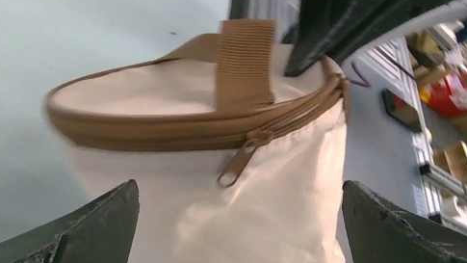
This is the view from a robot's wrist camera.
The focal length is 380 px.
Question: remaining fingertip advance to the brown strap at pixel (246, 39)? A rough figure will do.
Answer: 66 mm

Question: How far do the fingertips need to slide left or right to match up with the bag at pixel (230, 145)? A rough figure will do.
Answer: Left 3 mm

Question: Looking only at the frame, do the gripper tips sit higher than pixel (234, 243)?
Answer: Yes

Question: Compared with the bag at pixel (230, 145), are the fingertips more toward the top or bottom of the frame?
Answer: Bottom

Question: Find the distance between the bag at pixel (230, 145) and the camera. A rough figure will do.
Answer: 164 mm

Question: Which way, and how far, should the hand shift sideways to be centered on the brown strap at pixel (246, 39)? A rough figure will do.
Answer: Right 4 mm

